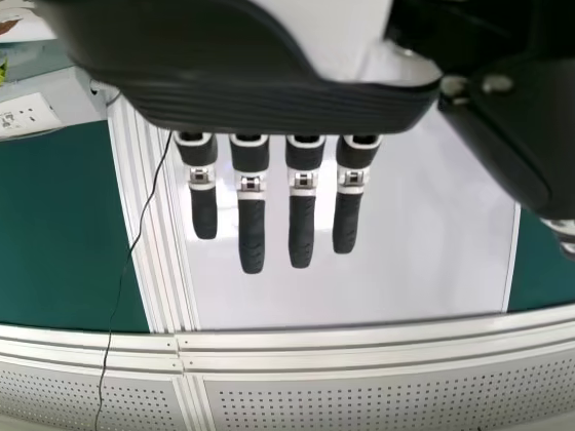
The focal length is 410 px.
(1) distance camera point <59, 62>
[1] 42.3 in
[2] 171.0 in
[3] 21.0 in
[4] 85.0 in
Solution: [3] 21.0 in
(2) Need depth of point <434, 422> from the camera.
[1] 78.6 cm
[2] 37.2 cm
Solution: [1] 78.6 cm
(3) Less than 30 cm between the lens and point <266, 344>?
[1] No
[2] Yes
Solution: [1] No
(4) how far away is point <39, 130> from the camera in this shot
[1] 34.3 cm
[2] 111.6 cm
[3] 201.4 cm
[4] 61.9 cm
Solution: [4] 61.9 cm
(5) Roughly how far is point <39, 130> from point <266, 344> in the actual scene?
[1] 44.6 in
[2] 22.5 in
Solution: [2] 22.5 in
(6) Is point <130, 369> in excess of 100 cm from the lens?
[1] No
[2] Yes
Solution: [1] No
